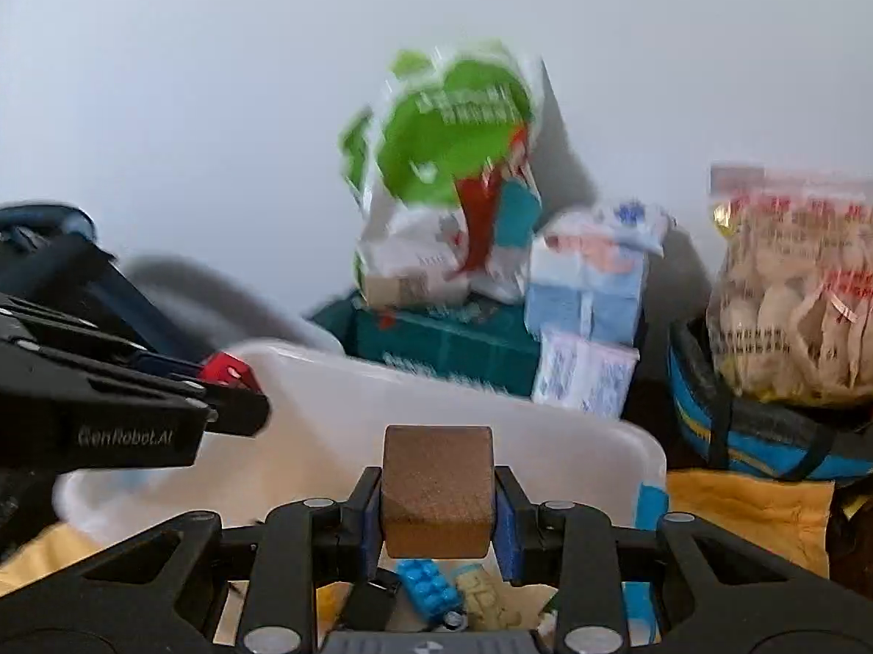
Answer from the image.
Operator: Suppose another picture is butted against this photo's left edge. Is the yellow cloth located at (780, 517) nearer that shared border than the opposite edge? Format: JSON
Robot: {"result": "no"}
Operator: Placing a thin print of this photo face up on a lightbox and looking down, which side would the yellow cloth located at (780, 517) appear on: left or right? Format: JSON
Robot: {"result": "right"}
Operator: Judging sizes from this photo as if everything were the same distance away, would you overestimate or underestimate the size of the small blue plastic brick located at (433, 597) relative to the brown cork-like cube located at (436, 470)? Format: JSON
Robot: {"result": "underestimate"}
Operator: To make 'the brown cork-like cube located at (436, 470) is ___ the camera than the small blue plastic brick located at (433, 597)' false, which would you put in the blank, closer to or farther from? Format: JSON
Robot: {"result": "farther from"}
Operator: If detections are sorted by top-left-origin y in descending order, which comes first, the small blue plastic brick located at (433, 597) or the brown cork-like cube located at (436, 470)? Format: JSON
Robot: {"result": "the small blue plastic brick"}
